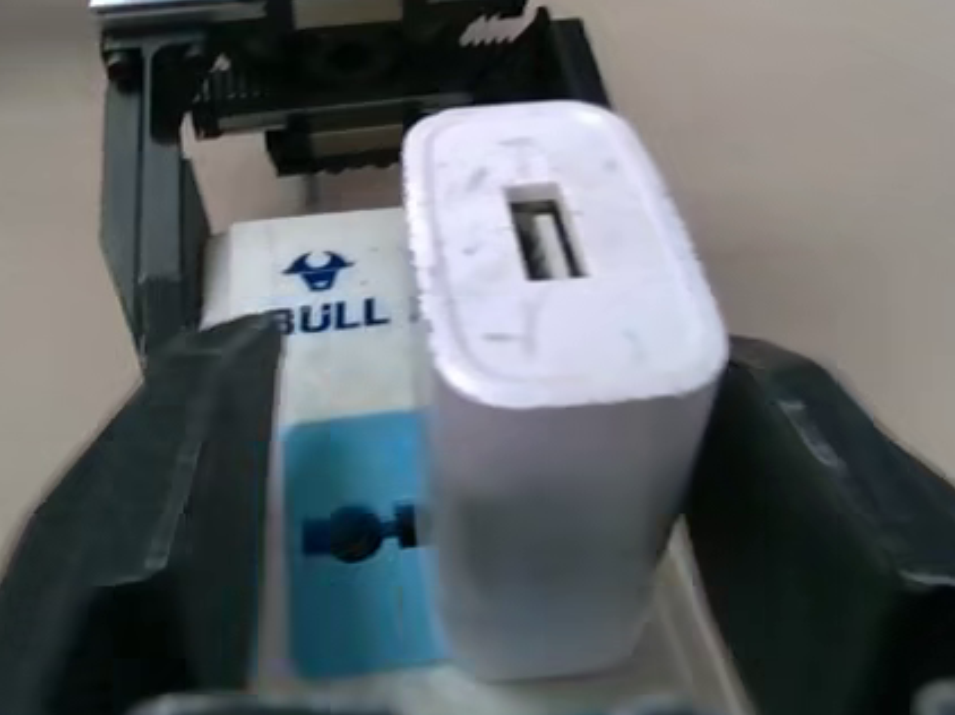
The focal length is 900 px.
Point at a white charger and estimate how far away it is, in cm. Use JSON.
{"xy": [566, 304], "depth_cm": 7.9}
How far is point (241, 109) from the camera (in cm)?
16.3
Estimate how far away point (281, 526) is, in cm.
10.6
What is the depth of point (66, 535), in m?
0.06
